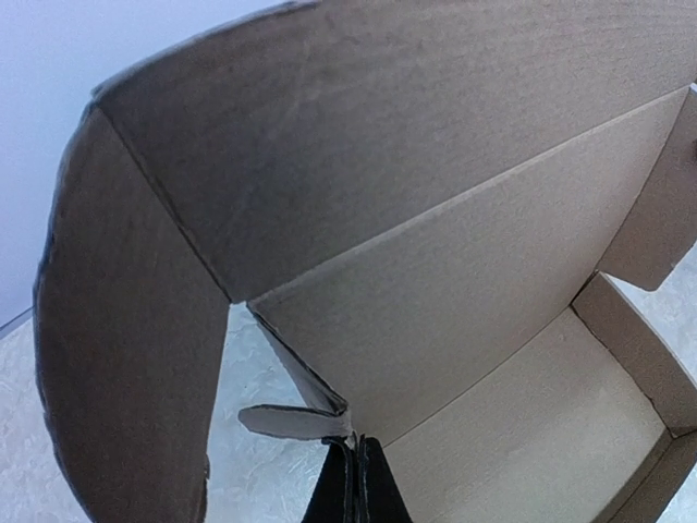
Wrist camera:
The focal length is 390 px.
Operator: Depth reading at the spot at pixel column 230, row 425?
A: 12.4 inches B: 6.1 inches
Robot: A
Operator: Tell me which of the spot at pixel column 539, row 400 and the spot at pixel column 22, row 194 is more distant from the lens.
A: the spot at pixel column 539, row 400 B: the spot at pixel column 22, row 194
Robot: B
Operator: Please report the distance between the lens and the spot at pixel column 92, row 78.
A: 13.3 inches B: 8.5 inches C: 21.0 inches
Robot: A
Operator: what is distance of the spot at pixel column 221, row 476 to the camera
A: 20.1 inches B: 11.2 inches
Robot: B
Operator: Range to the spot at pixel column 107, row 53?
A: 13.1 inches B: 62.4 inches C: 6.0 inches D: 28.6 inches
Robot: A
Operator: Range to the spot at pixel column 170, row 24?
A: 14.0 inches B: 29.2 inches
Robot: A
